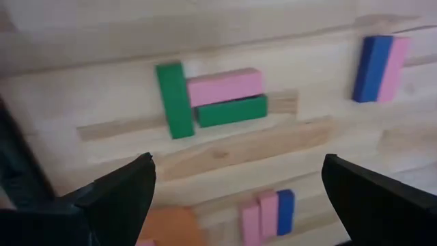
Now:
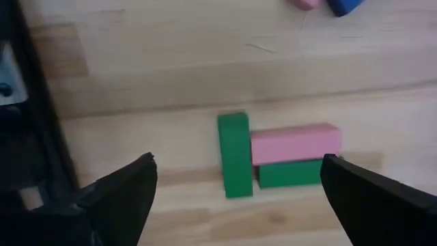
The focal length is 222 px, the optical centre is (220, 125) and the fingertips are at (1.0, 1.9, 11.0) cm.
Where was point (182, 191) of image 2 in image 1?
[133, 138]
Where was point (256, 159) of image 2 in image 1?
[194, 102]
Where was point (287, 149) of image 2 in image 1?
[219, 91]
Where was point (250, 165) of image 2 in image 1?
[190, 109]
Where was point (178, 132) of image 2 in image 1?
[121, 84]
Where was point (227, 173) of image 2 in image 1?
[171, 118]
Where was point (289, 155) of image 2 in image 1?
[221, 96]
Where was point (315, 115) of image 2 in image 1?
[241, 60]
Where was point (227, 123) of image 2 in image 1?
[165, 74]
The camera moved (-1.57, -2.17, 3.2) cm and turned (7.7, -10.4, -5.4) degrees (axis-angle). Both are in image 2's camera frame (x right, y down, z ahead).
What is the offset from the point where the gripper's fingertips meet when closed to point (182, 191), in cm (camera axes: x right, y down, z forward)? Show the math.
In image 1: (133, 138)
Lens distortion: small
Corrected for the turn = (133, 138) rotated by (-7.7, 10.4, 5.4) degrees = (174, 161)
Shift in y = 161 - 191 = -30 px
Pixels from centre = 161 - 125 = 36 px
Depth = (focal length * move down - pixels from centre * move ahead) / shift = (222 * (-2.17) - 36 * 3.2) / (-30) = (-481.74 - 115.2) / (-30) = -596.94 / (-30) = 19.9 cm
Right of the camera = (x - centre x) * depth / focal length = (182 - 220) * 19.9 / 222 = -3.4 cm
Down from the camera = (y - centre y) * depth / focal length = (191 - 125) * 19.9 / 222 = 5.9 cm
Offset = (right, down, depth) - fingertips = (-3.4, 5.9, 19.9) - (1.0, 1.9, 11.0) = (-4.4, 4.0, 8.9) cm
Is that point where the fingertips would close? no
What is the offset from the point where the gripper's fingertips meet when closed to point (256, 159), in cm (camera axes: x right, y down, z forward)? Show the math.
In image 1: (194, 102)
Lens distortion: small
Corrected for the turn = (194, 102) rotated by (-7.7, 10.4, 5.4) degrees = (235, 132)
Shift in y = 132 - 159 = -27 px
Pixels from centre = 132 - 125 = 7 px
Depth = (focal length * move down - pixels from centre * move ahead) / shift = (222 * (-2.17) - 7 * 3.2) / (-27) = (-481.74 - 22.4) / (-27) = -504.14 / (-27) = 18.7 cm
Right of the camera = (x - centre x) * depth / focal length = (256 - 220) * 18.7 / 222 = 3.0 cm
Down from the camera = (y - centre y) * depth / focal length = (159 - 125) * 18.7 / 222 = 2.9 cm
Offset = (right, down, depth) - fingertips = (3.0, 2.9, 18.7) - (1.0, 1.9, 11.0) = (2.0, 1.0, 7.7) cm
Is that point where the fingertips would close? no
